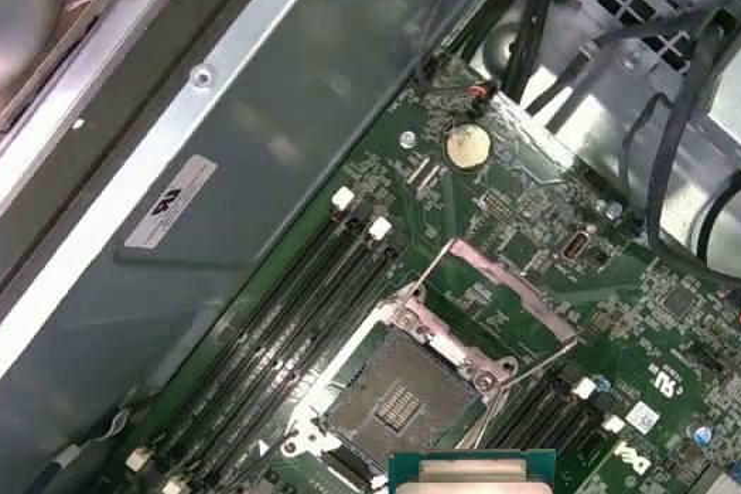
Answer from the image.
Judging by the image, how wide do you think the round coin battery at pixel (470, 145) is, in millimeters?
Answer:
approx. 21 millimeters
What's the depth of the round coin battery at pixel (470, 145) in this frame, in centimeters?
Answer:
approx. 25.4 centimeters
